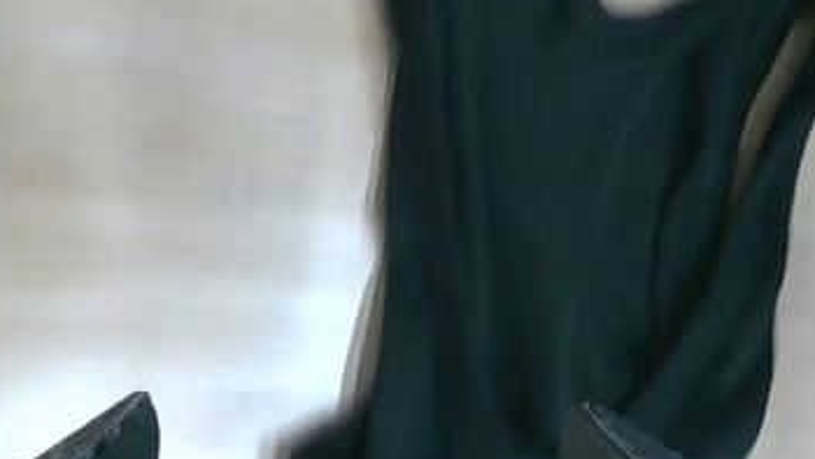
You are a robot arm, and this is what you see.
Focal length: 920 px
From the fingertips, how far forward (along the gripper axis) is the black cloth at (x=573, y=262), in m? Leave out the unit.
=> 0.110
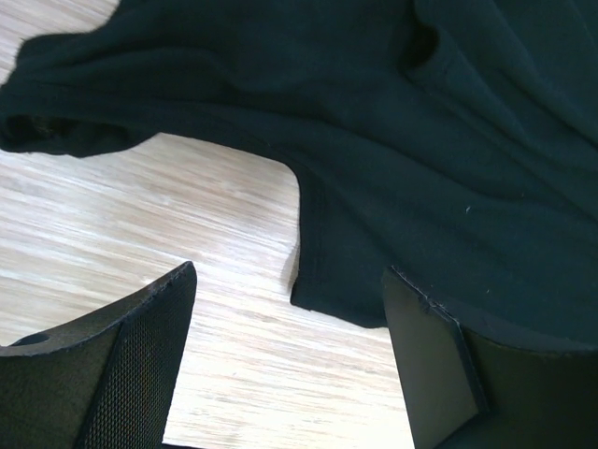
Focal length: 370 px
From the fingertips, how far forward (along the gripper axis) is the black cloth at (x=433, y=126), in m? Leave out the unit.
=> 0.103
